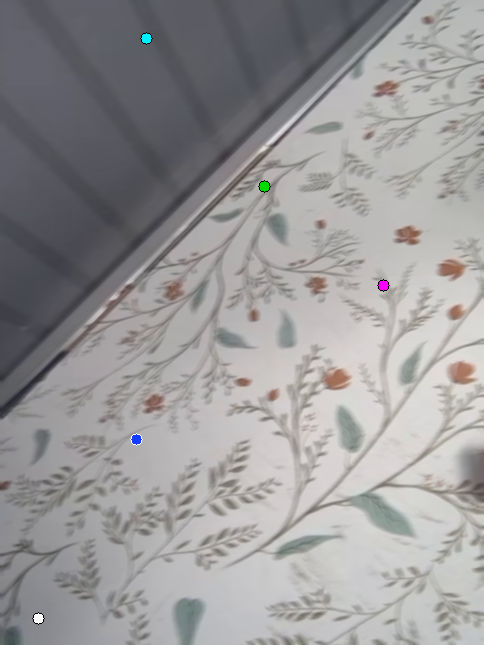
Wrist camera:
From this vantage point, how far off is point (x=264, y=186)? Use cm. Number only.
39.9
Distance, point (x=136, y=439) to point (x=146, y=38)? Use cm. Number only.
28.5
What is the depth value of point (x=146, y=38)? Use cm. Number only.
34.6
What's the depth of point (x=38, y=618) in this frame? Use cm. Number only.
30.9
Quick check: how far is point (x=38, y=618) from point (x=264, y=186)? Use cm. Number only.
35.3
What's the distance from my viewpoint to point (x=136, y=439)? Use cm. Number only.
34.0
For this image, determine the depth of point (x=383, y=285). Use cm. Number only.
32.8
